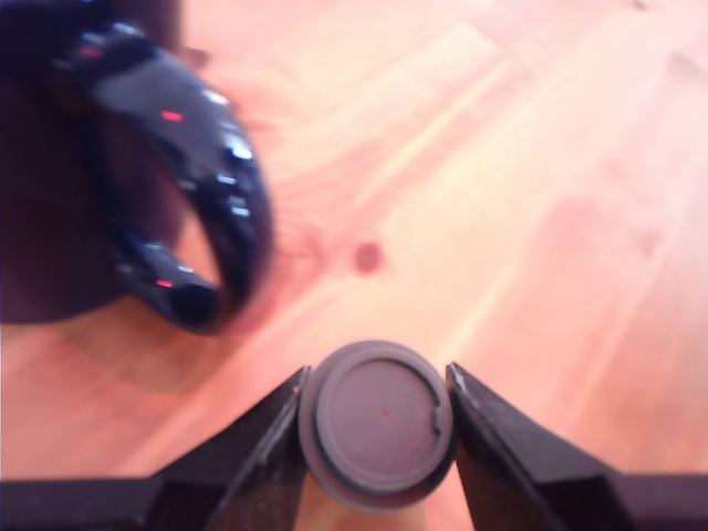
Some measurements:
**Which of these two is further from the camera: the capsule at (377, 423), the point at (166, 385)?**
the point at (166, 385)

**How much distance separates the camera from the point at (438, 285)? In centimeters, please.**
17.8 centimeters

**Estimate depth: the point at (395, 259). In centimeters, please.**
17.8 centimeters

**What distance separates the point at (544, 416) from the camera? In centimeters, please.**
16.4 centimeters

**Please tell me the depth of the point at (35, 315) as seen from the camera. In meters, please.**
0.133 meters

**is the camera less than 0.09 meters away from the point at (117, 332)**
no

